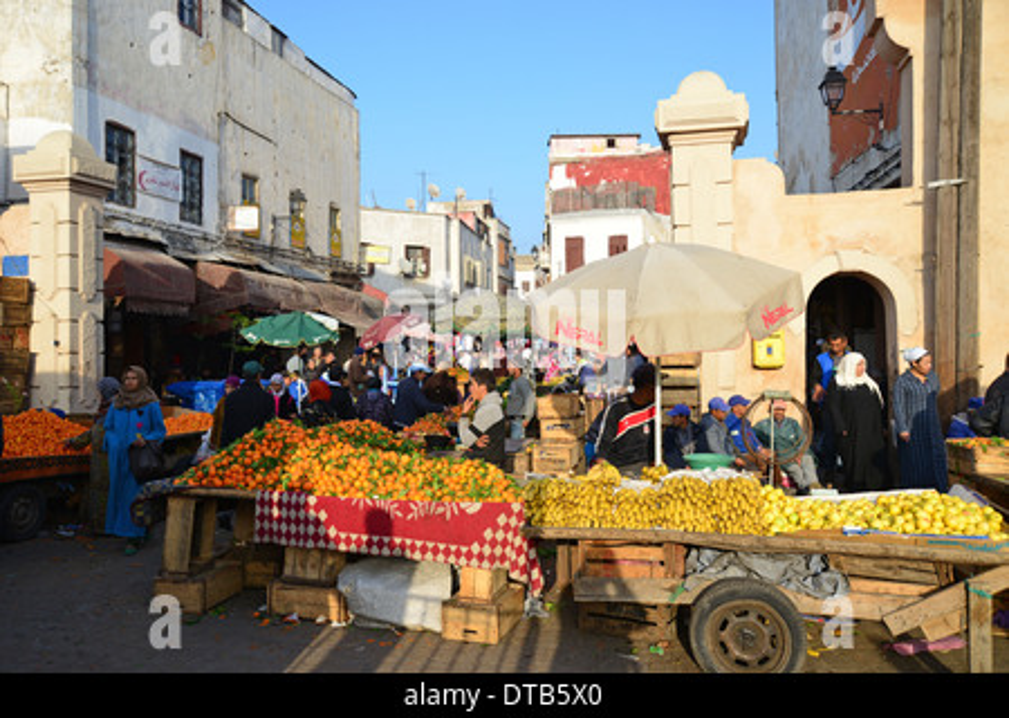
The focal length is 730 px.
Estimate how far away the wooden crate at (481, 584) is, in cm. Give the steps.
Edges: (458, 584), (507, 584)
Physical size ≈ 36.9 cm
Apparent size = 507 − 458 = 49 px
Distance from the camera = focal length × physical size / apparent size = 730 × 36.9 / 49 = 549.7 cm
